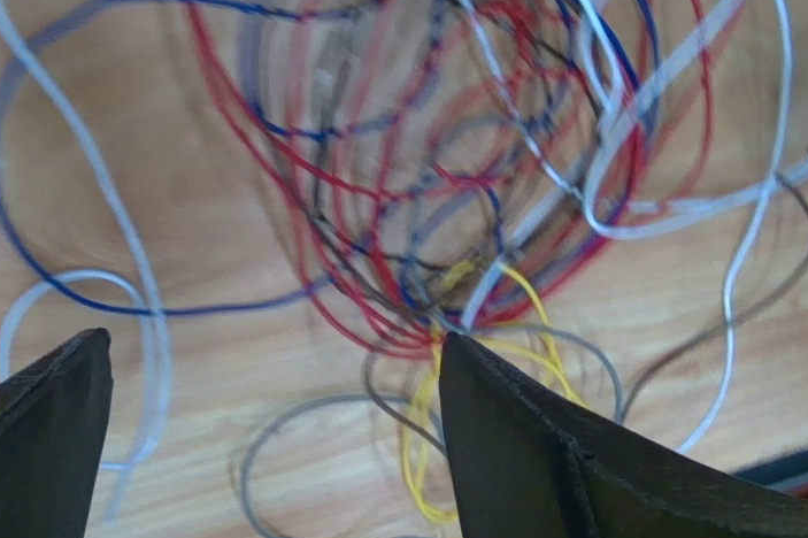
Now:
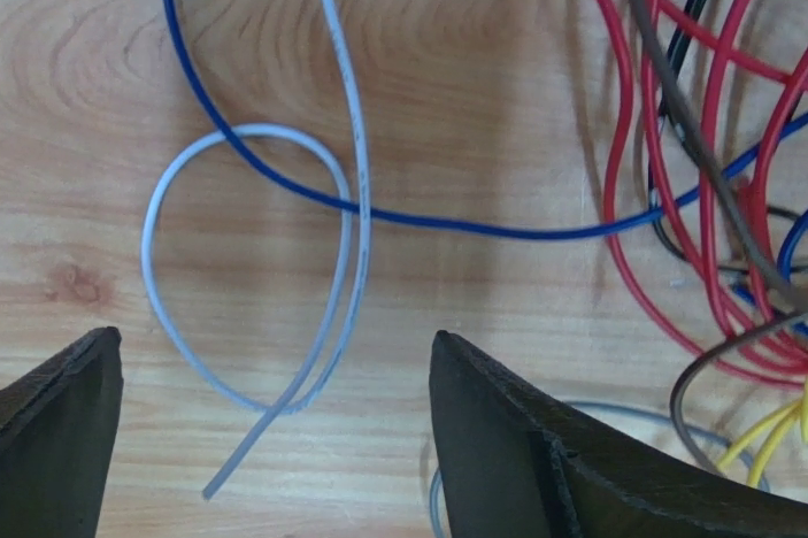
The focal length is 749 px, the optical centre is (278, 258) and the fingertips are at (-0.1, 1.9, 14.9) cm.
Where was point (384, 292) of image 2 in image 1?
[180, 362]
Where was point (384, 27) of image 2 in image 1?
[146, 195]
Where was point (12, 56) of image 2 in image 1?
out of view
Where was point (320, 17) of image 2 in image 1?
[101, 197]
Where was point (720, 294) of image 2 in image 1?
[372, 312]
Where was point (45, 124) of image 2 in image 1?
out of view
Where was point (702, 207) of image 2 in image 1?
[353, 266]
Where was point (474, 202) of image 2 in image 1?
[225, 292]
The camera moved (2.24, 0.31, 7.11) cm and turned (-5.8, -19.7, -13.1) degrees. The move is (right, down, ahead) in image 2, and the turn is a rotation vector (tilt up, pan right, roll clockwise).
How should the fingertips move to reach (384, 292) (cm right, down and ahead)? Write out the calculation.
In image 1: (180, 362)
Lens distortion: small
Without the rotation = (180, 362) rotated by (5.8, 19.7, 13.1) degrees = (426, 291)
Shift in x = 426 - 384 = 42 px
Pixels from centre = 426 - 278 = 148 px
Depth = (focal length * move right - pixels from centre * move ahead) / shift = (749 * 2.24 - 148 * 7.11) / 42 = (1677.76 - 1052.28) / 42 = 625.48 / 42 = 14.9 cm
Right of the camera = (x - centre x) * depth / focal length = (384 - 278) * 14.9 / 749 = 2.1 cm
Down from the camera = (y - centre y) * depth / focal length = (292 - 258) * 14.9 / 749 = 0.7 cm
Offset = (right, down, depth) - fingertips = (2.1, 0.7, 14.9) - (-0.1, 1.9, 14.9) = (2.2, -1.2, 0.0) cm
If I closed now, would that point be between the fingertips? maybe
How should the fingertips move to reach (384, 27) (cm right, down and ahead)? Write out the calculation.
In image 1: (146, 195)
Lens distortion: small
Without the rotation = (146, 195) rotated by (5.8, 19.7, 13.1) degrees = (431, 118)
Shift in y = 118 - 27 = 91 px
Pixels from centre = 118 - 258 = -140 px
Depth = (focal length * move down - pixels from centre * move ahead) / shift = (749 * 0.31 - (-140) * 7.11) / 91 = (232.19 - (-995.4)) / 91 = 1227.59 / 91 = 13.5 cm
Right of the camera = (x - centre x) * depth / focal length = (384 - 278) * 13.5 / 749 = 1.9 cm
Down from the camera = (y - centre y) * depth / focal length = (27 - 258) * 13.5 / 749 = -4.2 cm
Offset = (right, down, depth) - fingertips = (1.9, -4.2, 13.5) - (-0.1, 1.9, 14.9) = (2.0, -6.1, -1.4) cm
If I closed now, would that point be between the fingertips? no
